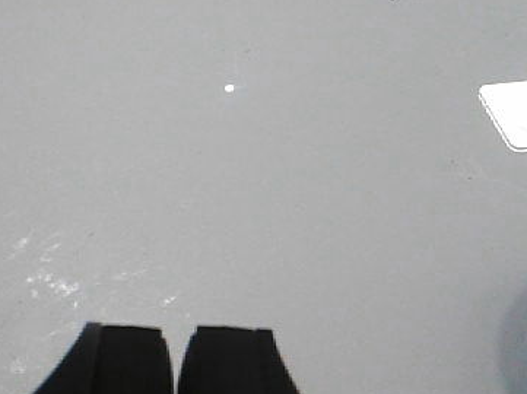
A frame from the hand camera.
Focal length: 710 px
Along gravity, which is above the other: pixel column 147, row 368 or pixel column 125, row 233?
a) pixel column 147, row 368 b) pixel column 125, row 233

a) pixel column 147, row 368

